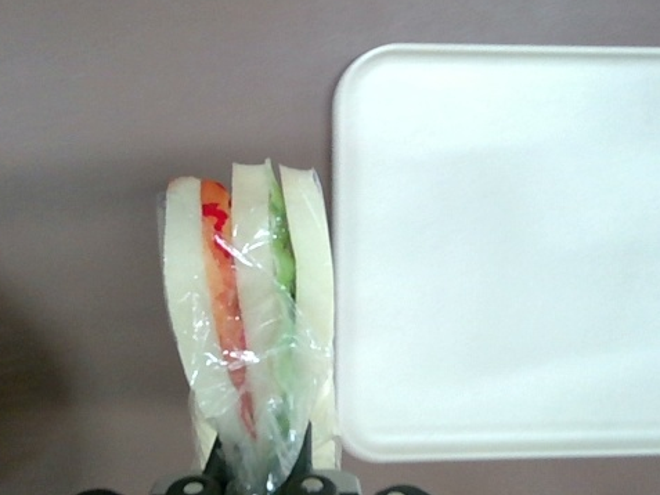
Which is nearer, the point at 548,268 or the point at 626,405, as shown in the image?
the point at 548,268

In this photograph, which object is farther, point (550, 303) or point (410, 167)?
point (550, 303)

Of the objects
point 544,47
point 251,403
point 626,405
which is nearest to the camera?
point 251,403

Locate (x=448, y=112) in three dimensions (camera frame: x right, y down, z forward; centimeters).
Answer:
(7.0, -7.9, 31.2)

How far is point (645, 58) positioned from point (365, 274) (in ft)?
0.68

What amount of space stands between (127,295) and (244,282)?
0.21 m

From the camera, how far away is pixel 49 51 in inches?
11.77

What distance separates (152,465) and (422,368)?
0.20 m

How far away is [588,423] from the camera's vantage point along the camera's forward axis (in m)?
0.37

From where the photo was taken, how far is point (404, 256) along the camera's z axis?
33.4 cm

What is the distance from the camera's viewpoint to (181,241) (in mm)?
156

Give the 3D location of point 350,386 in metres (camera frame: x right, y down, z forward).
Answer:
(0.014, 0.092, 0.356)

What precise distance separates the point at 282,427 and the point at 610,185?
0.28 meters

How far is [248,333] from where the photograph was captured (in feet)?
0.48

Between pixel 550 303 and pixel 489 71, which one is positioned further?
pixel 550 303

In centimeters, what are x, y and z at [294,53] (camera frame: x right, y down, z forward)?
(-2.0, -11.0, 30.2)

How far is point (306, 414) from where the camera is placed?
142mm

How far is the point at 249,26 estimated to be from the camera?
29.8 cm

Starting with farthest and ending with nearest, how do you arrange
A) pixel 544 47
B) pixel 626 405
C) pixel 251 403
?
pixel 626 405, pixel 544 47, pixel 251 403

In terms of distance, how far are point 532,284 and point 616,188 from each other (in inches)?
3.05

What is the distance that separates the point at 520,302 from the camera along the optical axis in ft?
1.13

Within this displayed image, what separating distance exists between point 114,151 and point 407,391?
0.784 ft

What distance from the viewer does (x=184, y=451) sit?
37.1cm
